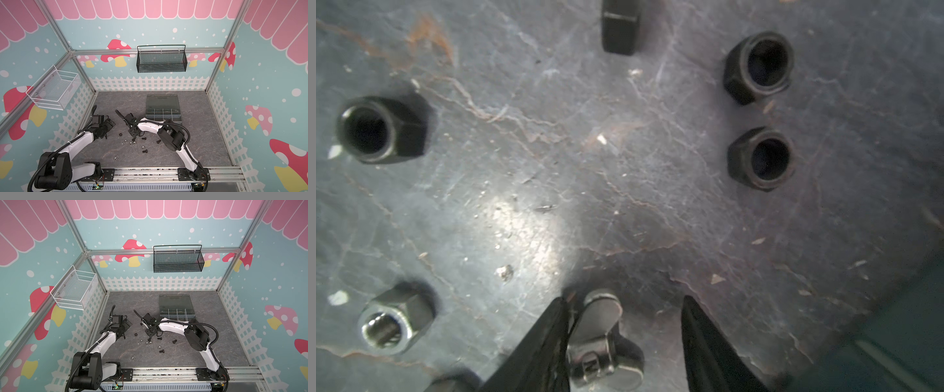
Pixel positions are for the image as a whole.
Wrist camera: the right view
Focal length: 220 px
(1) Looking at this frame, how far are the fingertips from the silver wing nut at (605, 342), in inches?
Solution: 0.5 in
